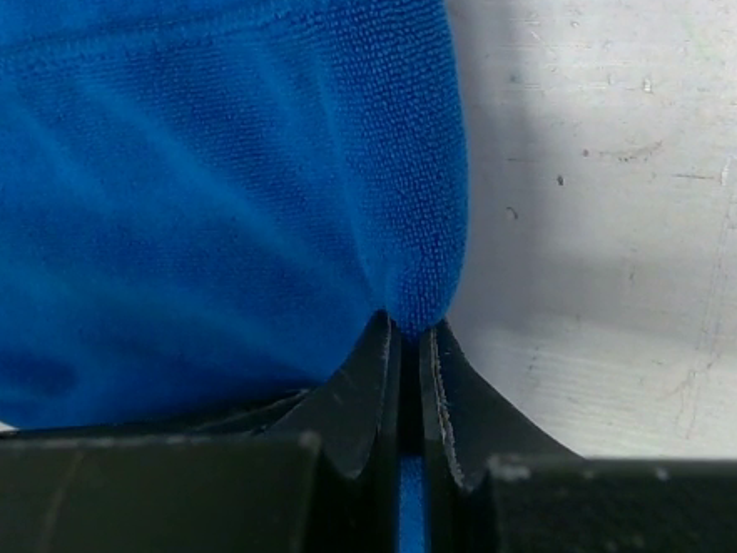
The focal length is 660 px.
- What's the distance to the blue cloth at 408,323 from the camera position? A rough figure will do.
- 5 inches.
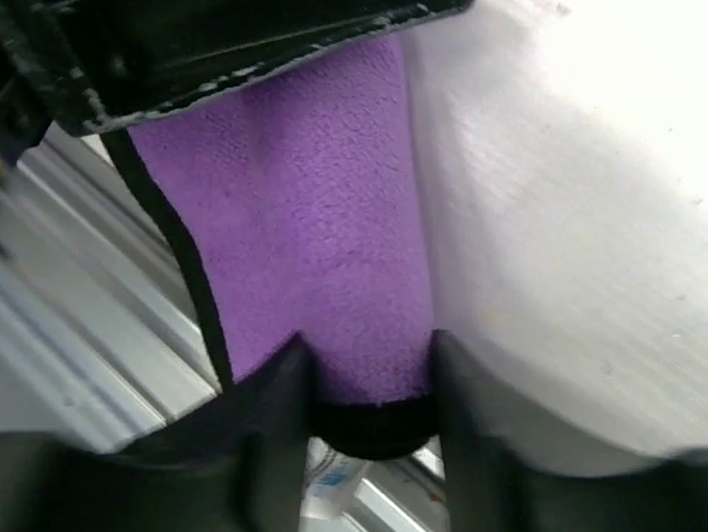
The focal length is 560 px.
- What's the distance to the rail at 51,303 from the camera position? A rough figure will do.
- 10 inches.
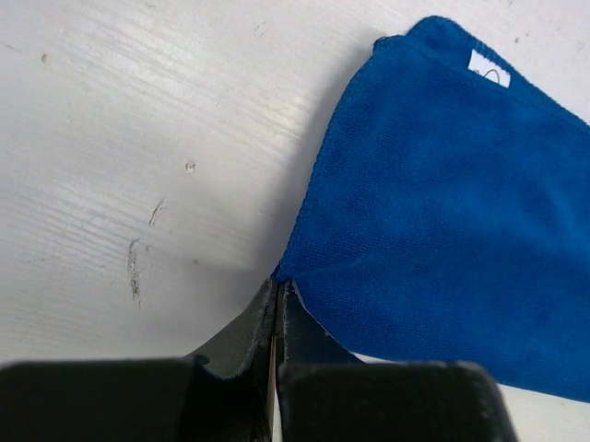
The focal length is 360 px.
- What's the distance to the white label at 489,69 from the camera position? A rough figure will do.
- 7 inches.
